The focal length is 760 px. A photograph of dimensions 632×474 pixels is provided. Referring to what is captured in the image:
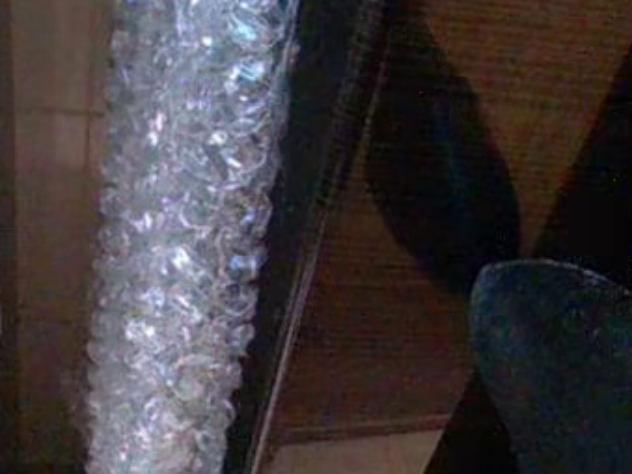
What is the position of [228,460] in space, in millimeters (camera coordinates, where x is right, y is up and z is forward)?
(-19, -48, 160)

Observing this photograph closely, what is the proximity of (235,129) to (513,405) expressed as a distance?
0.063 meters

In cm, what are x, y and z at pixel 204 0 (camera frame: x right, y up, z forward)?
(-1.8, 3.8, 12.4)

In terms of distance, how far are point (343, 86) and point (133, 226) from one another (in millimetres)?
64

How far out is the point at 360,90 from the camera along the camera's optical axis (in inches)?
4.67

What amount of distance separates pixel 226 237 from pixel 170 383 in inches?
1.62

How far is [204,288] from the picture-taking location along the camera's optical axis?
147 millimetres

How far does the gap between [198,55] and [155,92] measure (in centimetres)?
1.8

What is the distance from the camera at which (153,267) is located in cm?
15.7

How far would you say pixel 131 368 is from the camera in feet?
0.554

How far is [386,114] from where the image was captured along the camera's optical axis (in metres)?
0.121

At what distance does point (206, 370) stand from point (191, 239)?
29mm

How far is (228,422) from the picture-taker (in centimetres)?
15.7

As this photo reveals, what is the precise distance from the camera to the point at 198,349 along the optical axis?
154 mm

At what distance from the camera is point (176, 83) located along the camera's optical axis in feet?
0.438

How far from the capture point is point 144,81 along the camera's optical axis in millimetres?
145

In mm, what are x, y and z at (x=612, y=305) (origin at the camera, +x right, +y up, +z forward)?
(30, -7, 82)

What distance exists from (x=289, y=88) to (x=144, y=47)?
0.118 feet
